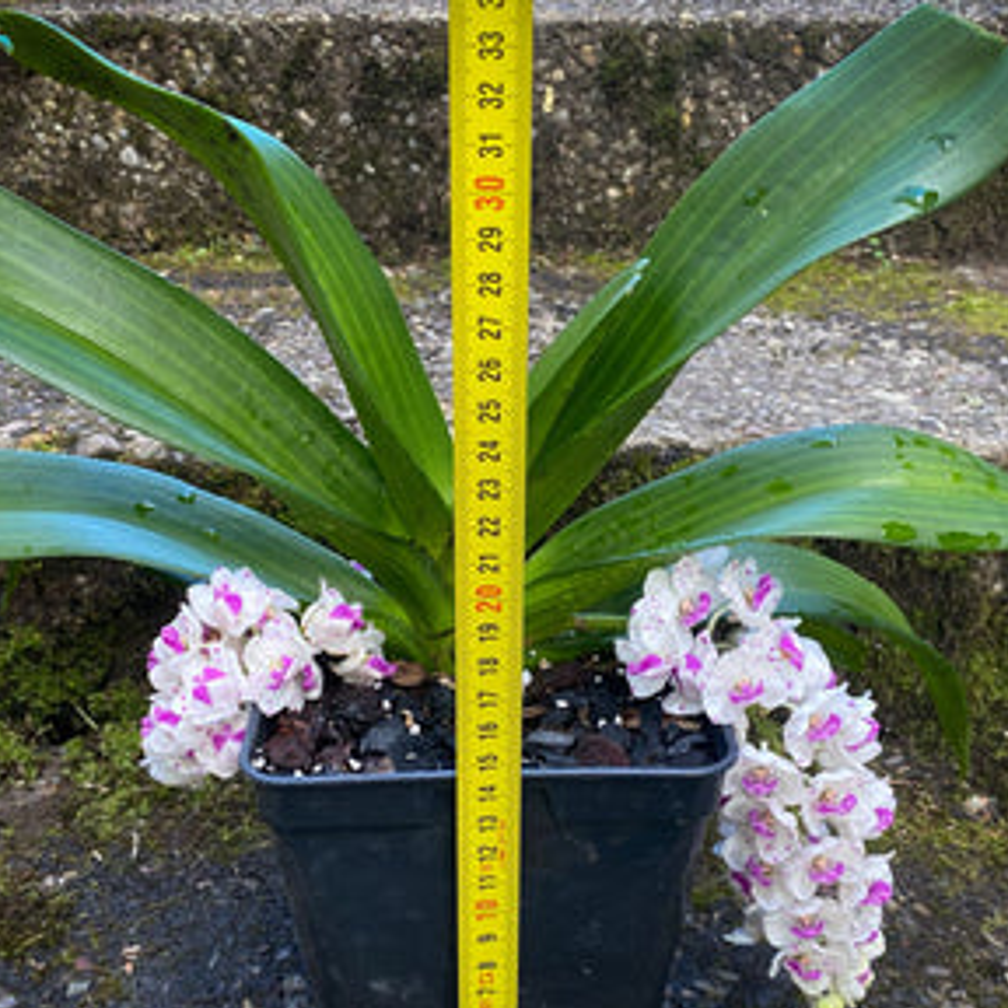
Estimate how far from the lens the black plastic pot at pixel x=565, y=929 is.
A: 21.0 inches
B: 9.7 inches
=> A
